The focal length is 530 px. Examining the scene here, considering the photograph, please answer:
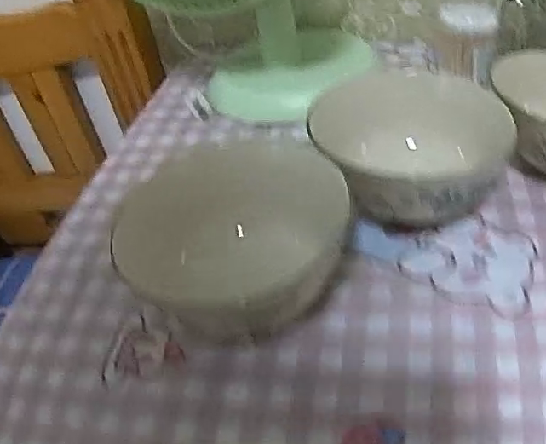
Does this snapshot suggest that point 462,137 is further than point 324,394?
Yes

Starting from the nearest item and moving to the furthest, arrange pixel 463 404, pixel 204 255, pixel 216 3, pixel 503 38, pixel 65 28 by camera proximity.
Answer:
pixel 463 404, pixel 204 255, pixel 216 3, pixel 503 38, pixel 65 28

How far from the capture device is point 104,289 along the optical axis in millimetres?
345

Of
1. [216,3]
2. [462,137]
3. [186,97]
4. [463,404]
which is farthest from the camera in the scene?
[186,97]

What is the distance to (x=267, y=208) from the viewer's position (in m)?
0.31

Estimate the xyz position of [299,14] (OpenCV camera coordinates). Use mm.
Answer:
(24, -237, 564)

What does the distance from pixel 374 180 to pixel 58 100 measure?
562 millimetres

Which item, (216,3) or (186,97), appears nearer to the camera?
(216,3)

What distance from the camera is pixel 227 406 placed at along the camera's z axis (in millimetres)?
265

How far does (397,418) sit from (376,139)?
18.9 cm

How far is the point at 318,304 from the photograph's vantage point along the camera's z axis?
11.95 inches

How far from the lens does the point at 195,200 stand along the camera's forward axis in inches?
12.10

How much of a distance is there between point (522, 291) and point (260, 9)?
1.086 ft

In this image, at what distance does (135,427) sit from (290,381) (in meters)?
0.09

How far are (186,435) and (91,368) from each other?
0.08 m

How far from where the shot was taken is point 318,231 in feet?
0.92

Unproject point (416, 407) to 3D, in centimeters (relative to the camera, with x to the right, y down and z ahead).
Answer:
(7.2, 9.2, 24.5)

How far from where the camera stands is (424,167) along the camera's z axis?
0.35 metres

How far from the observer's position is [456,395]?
0.24 metres

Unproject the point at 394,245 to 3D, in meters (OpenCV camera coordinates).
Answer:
(0.077, 0.014, 0.329)

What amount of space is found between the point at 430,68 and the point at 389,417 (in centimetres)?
37.3

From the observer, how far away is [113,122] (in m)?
0.73

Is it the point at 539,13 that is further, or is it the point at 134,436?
the point at 539,13
